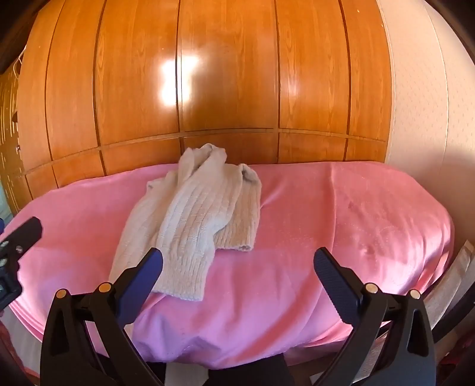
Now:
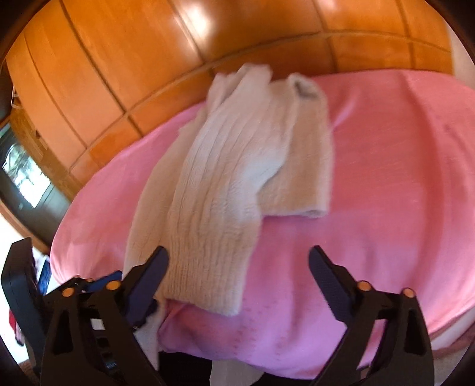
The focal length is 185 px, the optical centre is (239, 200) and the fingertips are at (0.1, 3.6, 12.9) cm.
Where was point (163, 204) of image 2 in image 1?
[144, 233]
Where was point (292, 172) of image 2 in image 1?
[233, 227]
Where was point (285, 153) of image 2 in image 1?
[230, 217]
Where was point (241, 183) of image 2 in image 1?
[206, 228]
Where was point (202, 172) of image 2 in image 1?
[180, 218]
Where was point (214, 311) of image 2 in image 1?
[187, 298]
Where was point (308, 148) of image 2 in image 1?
[243, 216]
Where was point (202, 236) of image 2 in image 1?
[180, 254]
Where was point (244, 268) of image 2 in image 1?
[205, 274]
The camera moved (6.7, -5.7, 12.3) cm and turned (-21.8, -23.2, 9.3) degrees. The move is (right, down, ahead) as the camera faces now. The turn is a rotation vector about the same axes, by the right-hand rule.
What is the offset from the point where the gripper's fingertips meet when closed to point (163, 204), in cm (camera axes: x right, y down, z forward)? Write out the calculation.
Same point in image 1: (144, 233)
Lens distortion: too large to triangulate
Depth: about 23.1 cm
Right of the camera: about -10.1 cm
Down from the camera: about 0.5 cm
Offset = (right, down, depth) - fingertips = (-10.1, 0.5, 23.1) - (0.1, 3.6, 12.9) = (-10.2, -3.1, 10.2) cm
Is that point where the fingertips would close? no
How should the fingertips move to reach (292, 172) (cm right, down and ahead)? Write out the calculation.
Same point in image 1: (233, 227)
Lens distortion: too large to triangulate
Depth: about 19.9 cm
Right of the camera: about 6.0 cm
Down from the camera: about -3.2 cm
Offset = (right, down, depth) - fingertips = (6.0, -3.2, 19.9) - (0.1, 3.6, 12.9) = (5.9, -6.8, 7.0) cm
Is that point where the fingertips would close? no
